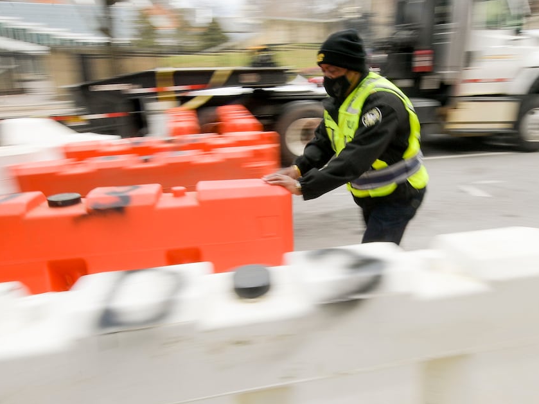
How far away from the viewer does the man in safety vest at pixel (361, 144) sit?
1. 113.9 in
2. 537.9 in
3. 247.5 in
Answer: 1
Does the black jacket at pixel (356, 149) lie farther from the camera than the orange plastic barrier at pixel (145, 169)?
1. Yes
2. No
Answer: 2
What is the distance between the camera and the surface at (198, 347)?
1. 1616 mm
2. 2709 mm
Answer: 1
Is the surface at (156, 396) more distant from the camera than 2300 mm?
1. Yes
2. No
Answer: 2
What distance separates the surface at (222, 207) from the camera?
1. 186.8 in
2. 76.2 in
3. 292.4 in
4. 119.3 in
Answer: 4
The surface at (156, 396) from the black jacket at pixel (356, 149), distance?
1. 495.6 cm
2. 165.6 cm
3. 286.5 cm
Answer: 2
